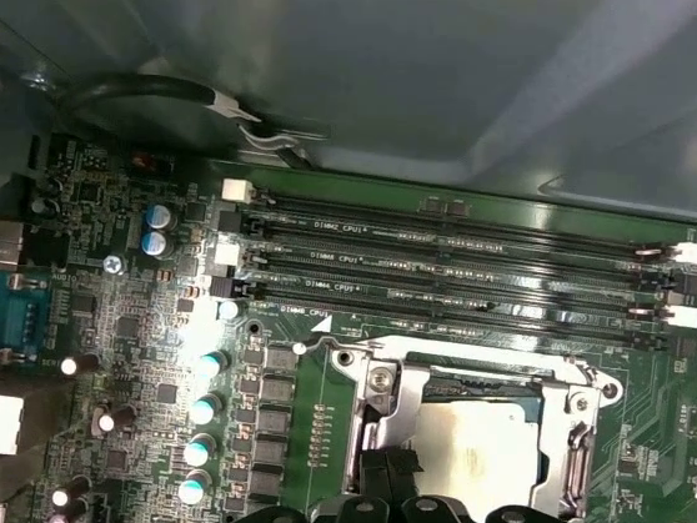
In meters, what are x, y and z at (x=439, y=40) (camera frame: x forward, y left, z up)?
(0.089, -0.016, 0.039)

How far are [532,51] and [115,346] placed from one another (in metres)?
0.15

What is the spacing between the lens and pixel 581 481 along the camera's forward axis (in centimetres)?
16.6

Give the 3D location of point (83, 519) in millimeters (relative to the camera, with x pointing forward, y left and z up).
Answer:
(161, 88, -86)

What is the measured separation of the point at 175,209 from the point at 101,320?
0.05 metres

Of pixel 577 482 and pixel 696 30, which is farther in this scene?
pixel 577 482

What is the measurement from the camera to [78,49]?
10.5 cm

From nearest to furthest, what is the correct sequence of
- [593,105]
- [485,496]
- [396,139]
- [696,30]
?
[696,30] < [593,105] < [396,139] < [485,496]

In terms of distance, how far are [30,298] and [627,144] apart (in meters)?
0.18

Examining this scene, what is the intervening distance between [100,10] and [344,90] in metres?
0.05

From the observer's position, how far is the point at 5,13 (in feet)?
0.30

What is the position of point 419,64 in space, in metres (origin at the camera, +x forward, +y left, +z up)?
(0.099, -0.014, 0.039)

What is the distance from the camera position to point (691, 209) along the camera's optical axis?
0.542 feet

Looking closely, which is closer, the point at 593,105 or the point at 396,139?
the point at 593,105

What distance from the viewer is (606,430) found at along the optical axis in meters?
0.17

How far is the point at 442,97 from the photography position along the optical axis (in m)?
0.11

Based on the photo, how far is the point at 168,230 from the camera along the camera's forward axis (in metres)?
0.17

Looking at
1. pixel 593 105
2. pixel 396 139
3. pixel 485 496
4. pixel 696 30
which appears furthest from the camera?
pixel 485 496

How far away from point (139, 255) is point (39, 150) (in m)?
0.05

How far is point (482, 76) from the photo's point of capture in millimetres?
101

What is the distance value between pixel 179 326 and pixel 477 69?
4.96 inches

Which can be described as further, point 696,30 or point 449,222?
point 449,222

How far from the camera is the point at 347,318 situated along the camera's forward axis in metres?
0.17
